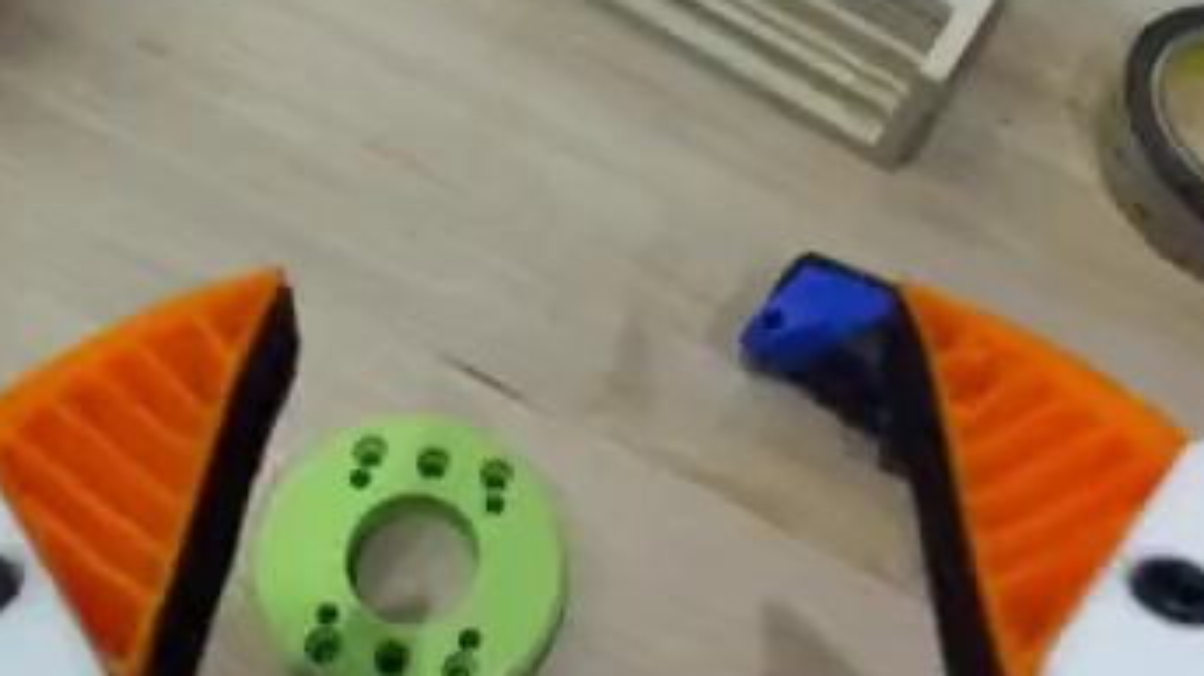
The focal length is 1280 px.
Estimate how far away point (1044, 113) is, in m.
0.492
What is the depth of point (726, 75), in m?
0.483
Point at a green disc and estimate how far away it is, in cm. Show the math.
Pixel: (425, 674)
Endpoints: (257, 572), (565, 572)
Size in the image = 565 − 257 = 308 px
True size ≈ 8.6 cm
Depth = focal length × true size / size in the image = 1280 × 8.6 / 308 = 35.7 cm
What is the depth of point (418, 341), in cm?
41.7
